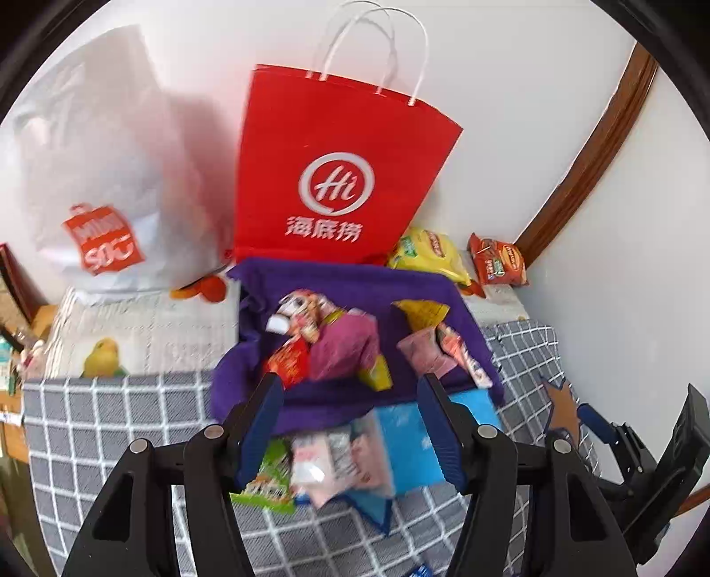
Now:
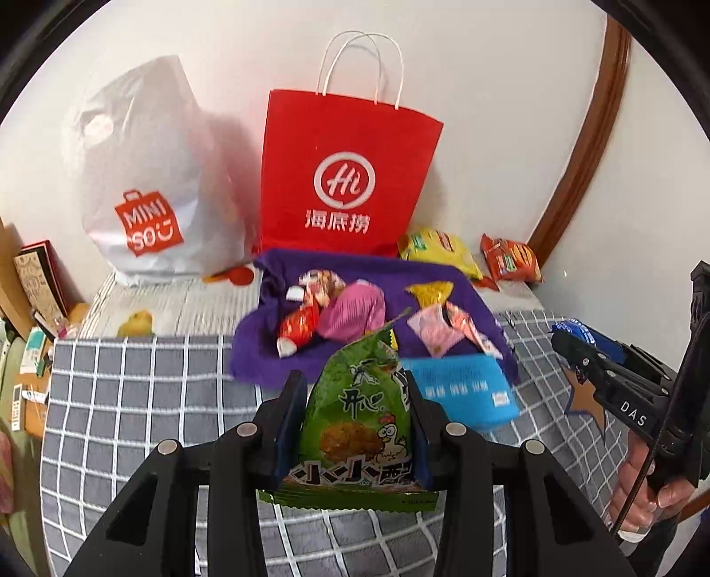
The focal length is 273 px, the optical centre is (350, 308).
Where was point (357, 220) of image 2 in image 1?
[348, 228]
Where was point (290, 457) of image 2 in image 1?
on the gripper
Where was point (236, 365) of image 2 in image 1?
[220, 412]
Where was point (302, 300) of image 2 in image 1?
[286, 334]
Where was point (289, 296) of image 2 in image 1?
[270, 327]
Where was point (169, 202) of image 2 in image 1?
[125, 216]
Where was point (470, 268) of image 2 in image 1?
[459, 274]
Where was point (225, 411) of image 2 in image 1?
hidden
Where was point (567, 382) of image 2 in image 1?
[548, 399]
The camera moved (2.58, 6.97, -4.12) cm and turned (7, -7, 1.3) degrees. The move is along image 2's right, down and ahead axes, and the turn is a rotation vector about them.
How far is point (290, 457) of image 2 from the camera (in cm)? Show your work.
In image 1: it moves with the camera, so can't triangulate
Depth by eye: about 8.2 cm
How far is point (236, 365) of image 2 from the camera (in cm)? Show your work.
In image 1: (220, 412)
Lens distortion: too large to triangulate
Depth by eye: about 26.7 cm
